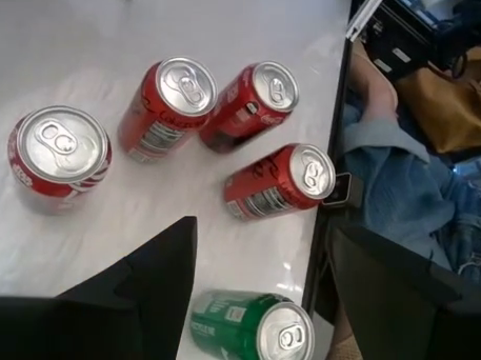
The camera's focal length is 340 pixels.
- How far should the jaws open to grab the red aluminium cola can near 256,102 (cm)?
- About 6 cm.
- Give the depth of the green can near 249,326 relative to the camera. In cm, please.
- About 26 cm.
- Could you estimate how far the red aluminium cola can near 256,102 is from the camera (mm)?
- About 319 mm.
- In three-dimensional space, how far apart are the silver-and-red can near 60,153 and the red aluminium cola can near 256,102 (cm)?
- About 18 cm.
